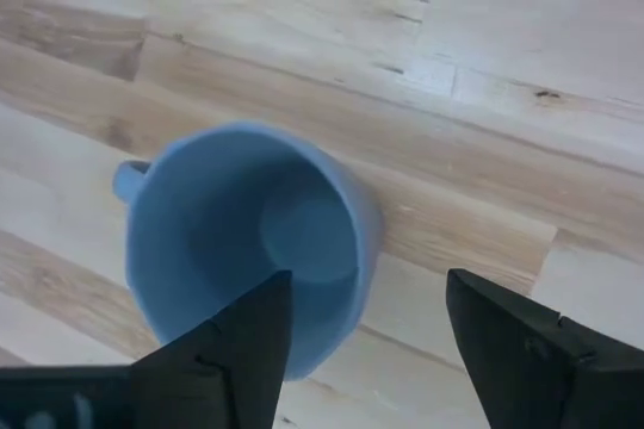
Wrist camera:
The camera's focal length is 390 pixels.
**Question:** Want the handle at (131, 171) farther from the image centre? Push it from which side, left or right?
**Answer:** right

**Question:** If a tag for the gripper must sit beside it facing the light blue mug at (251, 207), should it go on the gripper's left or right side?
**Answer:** left

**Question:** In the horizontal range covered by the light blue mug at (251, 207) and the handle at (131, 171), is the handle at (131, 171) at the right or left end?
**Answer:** left

